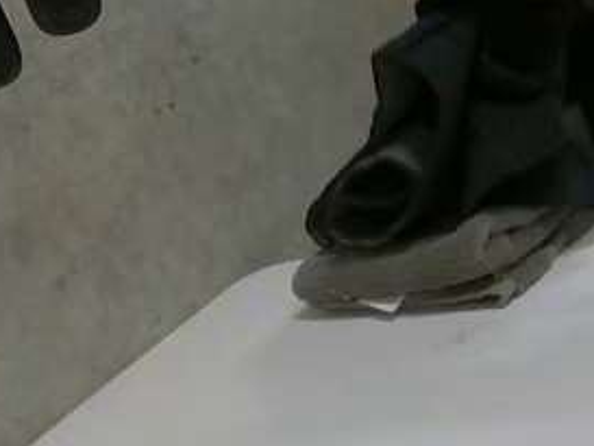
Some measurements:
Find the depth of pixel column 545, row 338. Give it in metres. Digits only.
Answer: 0.533
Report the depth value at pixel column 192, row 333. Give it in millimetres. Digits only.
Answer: 859
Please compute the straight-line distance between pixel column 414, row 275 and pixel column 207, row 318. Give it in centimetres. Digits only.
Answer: 32.4
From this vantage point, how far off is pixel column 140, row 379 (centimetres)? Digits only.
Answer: 78.7
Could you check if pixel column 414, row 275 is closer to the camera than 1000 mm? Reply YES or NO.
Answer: YES.
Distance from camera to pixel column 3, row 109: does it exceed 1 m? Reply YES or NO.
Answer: NO.
